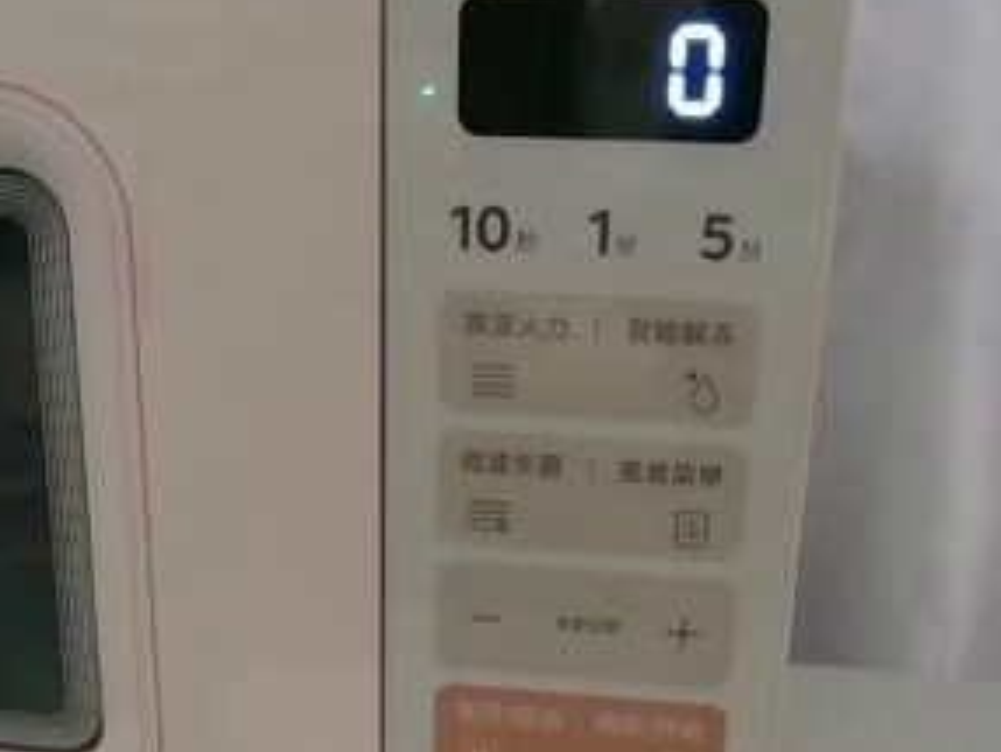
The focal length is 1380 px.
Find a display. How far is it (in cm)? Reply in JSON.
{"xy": [554, 64], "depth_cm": 23.7}
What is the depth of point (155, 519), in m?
0.278
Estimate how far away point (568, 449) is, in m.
0.259
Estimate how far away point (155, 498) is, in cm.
27.7
